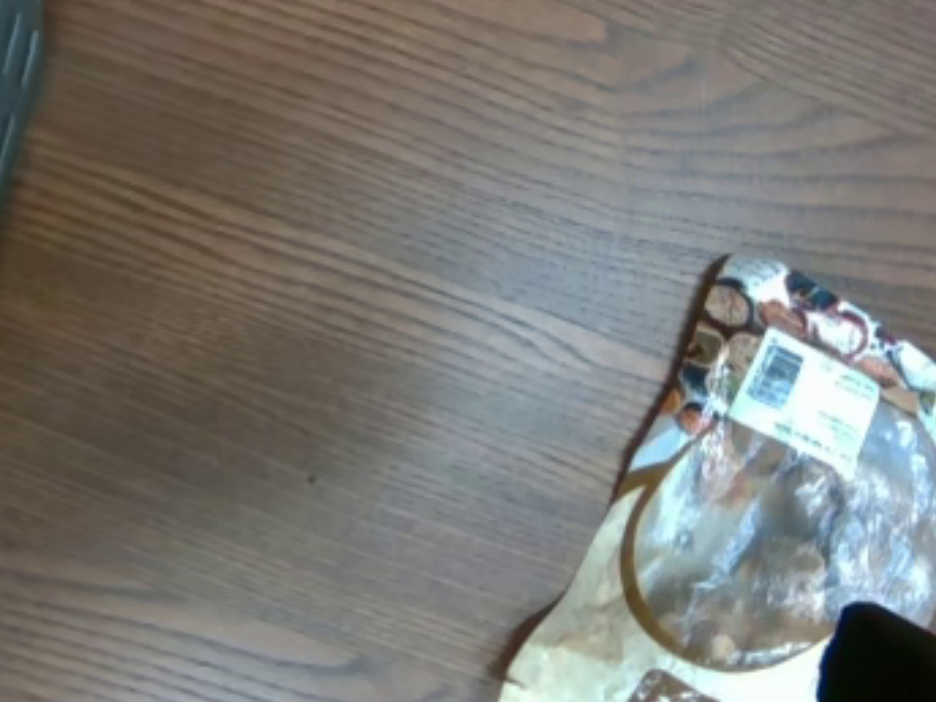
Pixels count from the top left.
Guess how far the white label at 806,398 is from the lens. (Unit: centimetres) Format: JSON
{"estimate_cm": 34.6}

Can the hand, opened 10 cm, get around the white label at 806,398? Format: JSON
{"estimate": true}

